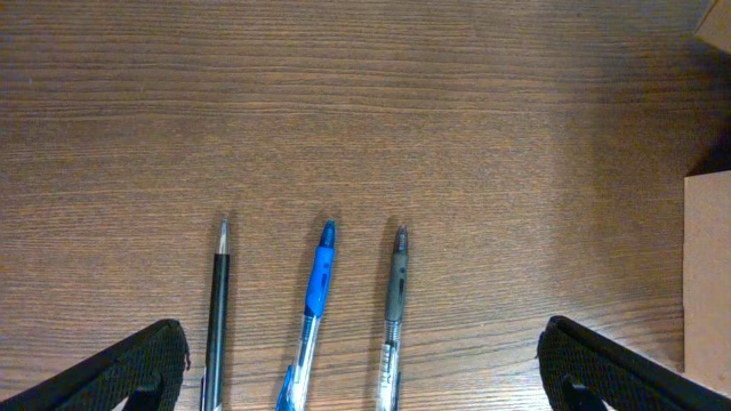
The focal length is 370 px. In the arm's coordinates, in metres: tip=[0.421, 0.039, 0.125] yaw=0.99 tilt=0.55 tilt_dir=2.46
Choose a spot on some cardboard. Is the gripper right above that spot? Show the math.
Cardboard: at (706, 247)
Going straight down, the gripper lands at: (350, 280)
Offset right in the image ≈ 0.226 m
Offset up in the image ≈ 0.023 m
Image right, in the arm's axes = (cos(yaw), sin(yaw)) = (cos(0.99), sin(0.99)) = (0.549, 0.836)
Image up, in the arm's axes = (-sin(yaw), cos(yaw)) = (-0.836, 0.549)
Move = offset right × image right + offset up × image up = 0.226 × (0.549, 0.836) + 0.023 × (-0.836, 0.549) = (0.105, 0.202) m
New position = tip + move = (0.421, 0.039) + (0.105, 0.202) = (0.526, 0.241) m
Distance to move = √(0.105² + 0.202²) = 0.228 m
Lined up (within 0.02 m)? 0.228 ≥ 0.02, so no
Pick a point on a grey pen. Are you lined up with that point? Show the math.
Grey pen: at (390, 381)
Going straight down, the gripper lands at: (350, 280)
Offset right in the image ≈ 0.025 m
Offset up in the image ≈ -0.059 m
Image right, in the arm's axes = (cos(yaw), sin(yaw)) = (cos(0.99), sin(0.99)) = (0.549, 0.836)
Image up, in the arm's axes = (-sin(yaw), cos(yaw)) = (-0.836, 0.549)
Move = offset right × image right + offset up × image up = 0.025 × (0.549, 0.836) + (-0.059) × (-0.836, 0.549) = (0.063, -0.011) m
New position = tip + move = (0.421, 0.039) + (0.063, -0.011) = (0.484, 0.028) m
Distance to move = √(0.063² + (-0.011)²) = 0.064 m
Lined up (within 0.02 m)? 0.064 ≥ 0.02, so no
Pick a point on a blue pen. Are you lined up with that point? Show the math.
Blue pen: at (292, 394)
Going straight down, the gripper lands at: (350, 280)
Offset right in the image ≈ -0.032 m
Offset up in the image ≈ -0.066 m
Image right, in the arm's axes = (cos(yaw), sin(yaw)) = (cos(0.99), sin(0.99)) = (0.549, 0.836)
Image up, in the arm's axes = (-sin(yaw), cos(yaw)) = (-0.836, 0.549)
Move = offset right × image right + offset up × image up = -0.032 × (0.549, 0.836) + (-0.066) × (-0.836, 0.549) = (0.038, -0.063) m
New position = tip + move = (0.421, 0.039) + (0.038, -0.063) = (0.459, -0.024) m
Distance to move = √(0.038² + (-0.063)²) = 0.074 m
Lined up (within 0.02 m)? 0.074 ≥ 0.02, so no
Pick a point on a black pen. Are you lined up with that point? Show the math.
Black pen: at (211, 383)
Going straight down, the gripper lands at: (350, 280)
Offset right in the image ≈ -0.079 m
Offset up in the image ≈ -0.059 m
Image right, in the arm's axes = (cos(yaw), sin(yaw)) = (cos(0.99), sin(0.99)) = (0.549, 0.836)
Image up, in the arm's axes = (-sin(yaw), cos(yaw)) = (-0.836, 0.549)
Move = offset right × image right + offset up × image up = -0.079 × (0.549, 0.836) + (-0.059) × (-0.836, 0.549) = (0.006, -0.098) m
New position = tip + move = (0.421, 0.039) + (0.006, -0.098) = (0.427, -0.059) m
Distance to move = √(0.006² + (-0.098)²) = 0.098 m
Lined up (within 0.02 m)? 0.098 ≥ 0.02, so no
